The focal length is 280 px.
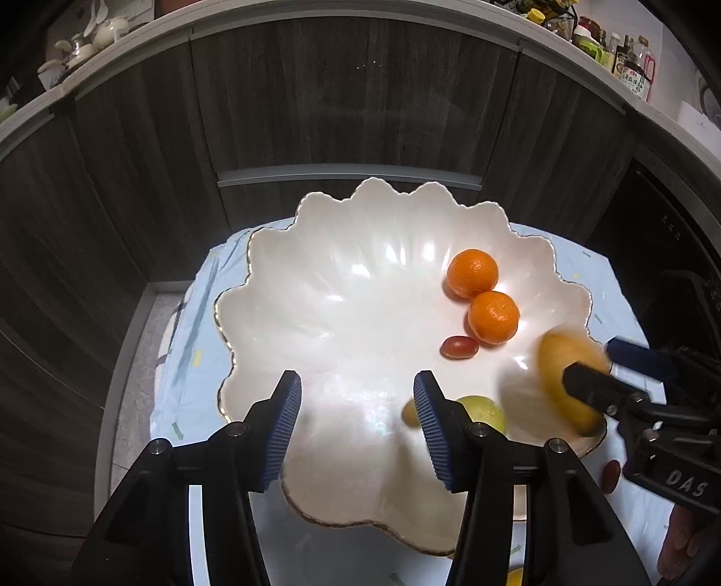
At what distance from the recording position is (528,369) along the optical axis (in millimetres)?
198

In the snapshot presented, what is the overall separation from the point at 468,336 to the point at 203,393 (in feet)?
0.72

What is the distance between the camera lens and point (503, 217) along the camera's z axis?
0.23 m

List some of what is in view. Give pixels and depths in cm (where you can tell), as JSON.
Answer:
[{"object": "small tan fruit", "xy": [409, 413]}, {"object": "scalloped white bowl", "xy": [316, 289], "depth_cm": 22.3}]

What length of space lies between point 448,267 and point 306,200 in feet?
0.47

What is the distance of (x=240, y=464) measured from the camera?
6.1 centimetres

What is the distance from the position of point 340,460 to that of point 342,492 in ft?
0.10

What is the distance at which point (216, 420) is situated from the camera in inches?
6.60

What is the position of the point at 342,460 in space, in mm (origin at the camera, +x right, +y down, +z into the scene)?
(-9, 93, 150)

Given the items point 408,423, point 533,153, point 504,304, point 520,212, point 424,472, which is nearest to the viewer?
point 424,472

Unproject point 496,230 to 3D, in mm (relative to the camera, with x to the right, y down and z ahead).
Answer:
(134, -74, 235)

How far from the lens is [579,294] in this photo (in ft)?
0.60

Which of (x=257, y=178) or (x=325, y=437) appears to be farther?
(x=257, y=178)

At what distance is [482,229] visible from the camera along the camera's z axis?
24.1cm

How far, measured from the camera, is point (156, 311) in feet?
2.54

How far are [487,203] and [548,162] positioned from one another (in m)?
0.45

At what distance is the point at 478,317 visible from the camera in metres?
0.20

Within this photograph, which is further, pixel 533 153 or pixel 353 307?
pixel 533 153
